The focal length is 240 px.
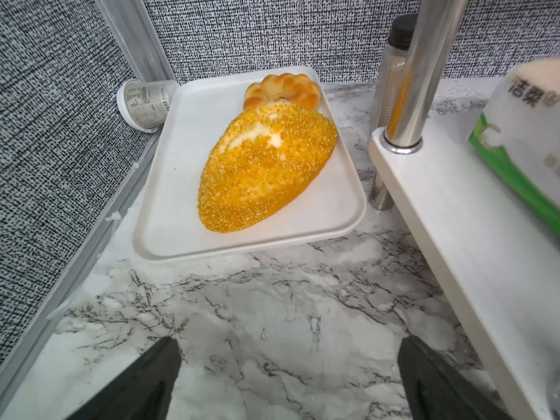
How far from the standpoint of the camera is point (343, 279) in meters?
0.183

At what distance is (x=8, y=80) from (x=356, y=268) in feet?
1.212

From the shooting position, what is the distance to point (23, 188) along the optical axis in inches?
9.83

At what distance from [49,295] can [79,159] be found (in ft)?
0.499

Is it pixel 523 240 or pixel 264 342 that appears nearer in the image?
pixel 523 240

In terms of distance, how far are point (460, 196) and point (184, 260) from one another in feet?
0.679

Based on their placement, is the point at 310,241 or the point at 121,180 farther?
the point at 121,180

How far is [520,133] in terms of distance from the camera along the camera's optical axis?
0.465ft

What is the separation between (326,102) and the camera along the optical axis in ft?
1.000

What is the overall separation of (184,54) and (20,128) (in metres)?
0.252

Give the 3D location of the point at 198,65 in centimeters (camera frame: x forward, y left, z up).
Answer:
(41.2, 14.1, 23.3)

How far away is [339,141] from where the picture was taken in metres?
0.263

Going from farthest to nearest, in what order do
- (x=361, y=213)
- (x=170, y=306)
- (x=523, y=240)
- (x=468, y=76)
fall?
(x=468, y=76) > (x=361, y=213) > (x=170, y=306) > (x=523, y=240)

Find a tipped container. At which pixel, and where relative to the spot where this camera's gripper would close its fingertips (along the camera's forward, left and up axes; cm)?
(144, 103), offset (25.3, 19.8, 19.6)

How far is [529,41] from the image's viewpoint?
34.2 cm

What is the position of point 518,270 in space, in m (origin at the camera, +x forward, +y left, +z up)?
(0.114, -0.119, -0.028)

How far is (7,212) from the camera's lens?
0.237 metres

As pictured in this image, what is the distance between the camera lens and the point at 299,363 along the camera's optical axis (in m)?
0.155
